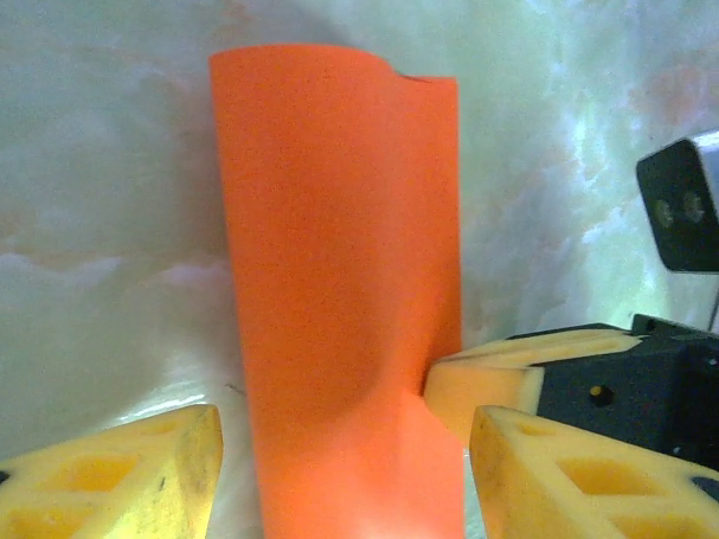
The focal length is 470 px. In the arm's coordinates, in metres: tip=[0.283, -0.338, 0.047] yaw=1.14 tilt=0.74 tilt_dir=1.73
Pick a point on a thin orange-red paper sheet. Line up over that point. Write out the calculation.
Thin orange-red paper sheet: pixel (320, 289)
Where the gripper would land: (297, 371)
Offset right in the picture ≈ 0.003 m
Offset up in the picture ≈ 0.019 m
Picture right, in the arm's axes = (cos(yaw), sin(yaw)) = (cos(1.14), sin(1.14)) = (0.418, 0.909)
Picture up, in the arm's axes = (-sin(yaw), cos(yaw)) = (-0.909, 0.418)
Move = offset right × picture right + offset up × picture up = 0.003 × (0.418, 0.909) + 0.019 × (-0.909, 0.418) = (-0.016, 0.011) m
Goal = tip + move = (0.283, -0.338) + (-0.016, 0.011) = (0.267, -0.327) m
Distance to move = √((-0.016)² + 0.011²) = 0.019 m
Lined up before the move (within 0.02 m)? 0.019 < 0.02, so yes
